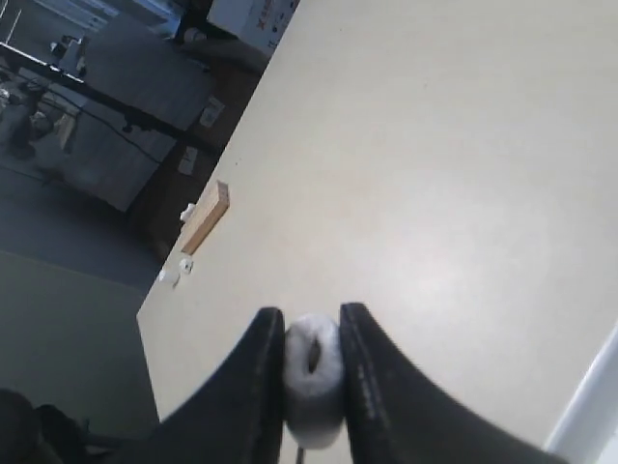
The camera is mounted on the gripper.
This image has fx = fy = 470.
Estimate the true distance between the surface at 424,333 and the surface at 486,212.

95mm

What's the camera depth reading for the surface at 424,333?

333mm

Is it the case that the surface at 536,62 lies farther from the camera than the surface at 84,407?

nope

Of the surface at 303,221 and the surface at 571,154, is the latter farther from the camera?

nope

From the camera's point of view, is the surface at 486,212 or the surface at 91,199 farther away?

the surface at 91,199

What's the distance between the surface at 84,407 and the surface at 571,154?

1593mm

